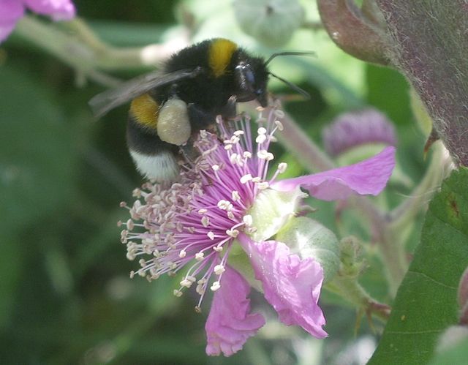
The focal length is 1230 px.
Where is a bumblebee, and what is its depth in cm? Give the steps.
Position in the image: (186, 101)
Edge pixels: (127, 137), (300, 53)
Size in the image = sqrt((300 - 127)^2 + (137 - 53)^2) = 192 px
Physical size ≈ 1.6 cm
Depth = focal length * physical size / size in the image = 1230 * 1.6 / 192 = 10.2 cm
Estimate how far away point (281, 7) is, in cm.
11.6
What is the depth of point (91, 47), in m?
0.13
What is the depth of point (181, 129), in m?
0.10
